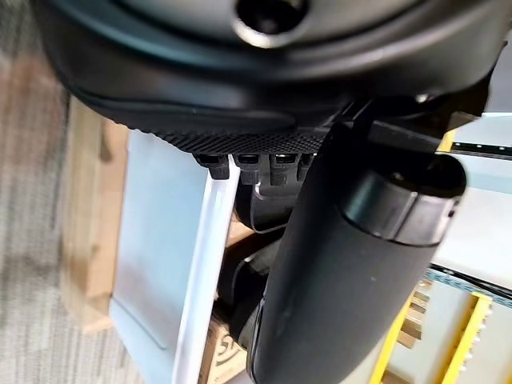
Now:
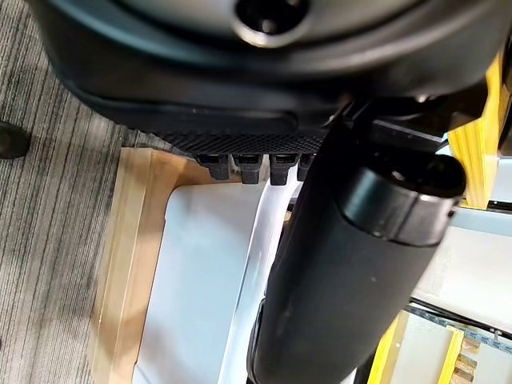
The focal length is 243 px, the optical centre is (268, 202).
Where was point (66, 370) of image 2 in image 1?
[40, 312]
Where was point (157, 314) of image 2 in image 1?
[127, 247]
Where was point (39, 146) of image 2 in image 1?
out of view
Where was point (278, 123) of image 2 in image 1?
on the gripper
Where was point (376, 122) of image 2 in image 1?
on the gripper
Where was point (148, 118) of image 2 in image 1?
on the gripper
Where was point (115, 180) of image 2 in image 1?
[68, 114]
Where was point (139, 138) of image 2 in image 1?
hidden
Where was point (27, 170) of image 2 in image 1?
out of view
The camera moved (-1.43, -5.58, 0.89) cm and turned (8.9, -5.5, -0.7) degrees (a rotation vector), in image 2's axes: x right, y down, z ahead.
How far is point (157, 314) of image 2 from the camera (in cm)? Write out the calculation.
Same point in image 1: (127, 247)
Lens distortion: small
Without the rotation = (127, 247) rotated by (-8.9, 5.5, 0.7) degrees = (151, 283)
Parallax in y = 283 - 314 = -31 px
Pixels from centre = 283 - 202 = 81 px
Depth = (focal length * move down - pixels from centre * move ahead) / parallax = (243 * (-5.58) - 81 * 0.89) / (-31) = (-1355.94 - 72.09) / (-31) = -1428.03 / (-31) = 46.1 cm
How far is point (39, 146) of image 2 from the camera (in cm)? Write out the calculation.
Same point in image 1: out of view, so can't triangulate
Depth ≈ 46.8 cm
